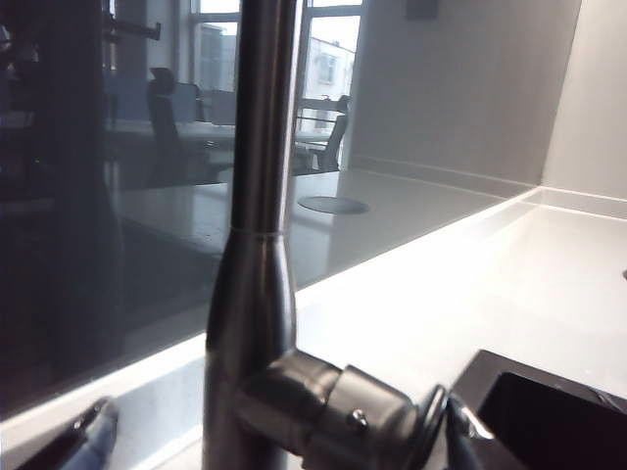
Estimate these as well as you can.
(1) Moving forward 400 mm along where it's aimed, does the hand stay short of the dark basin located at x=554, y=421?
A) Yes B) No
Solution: B
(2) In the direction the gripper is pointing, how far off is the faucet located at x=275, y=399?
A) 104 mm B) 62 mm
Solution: B
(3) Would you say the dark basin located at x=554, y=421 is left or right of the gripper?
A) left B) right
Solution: B
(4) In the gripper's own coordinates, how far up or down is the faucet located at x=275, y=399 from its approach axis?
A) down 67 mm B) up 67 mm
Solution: A
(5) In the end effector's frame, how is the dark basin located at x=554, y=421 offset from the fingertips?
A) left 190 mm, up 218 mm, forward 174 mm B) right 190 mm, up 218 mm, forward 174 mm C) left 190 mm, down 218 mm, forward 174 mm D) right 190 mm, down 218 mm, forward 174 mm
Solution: D
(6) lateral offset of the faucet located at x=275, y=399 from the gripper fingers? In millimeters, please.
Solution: left 10 mm
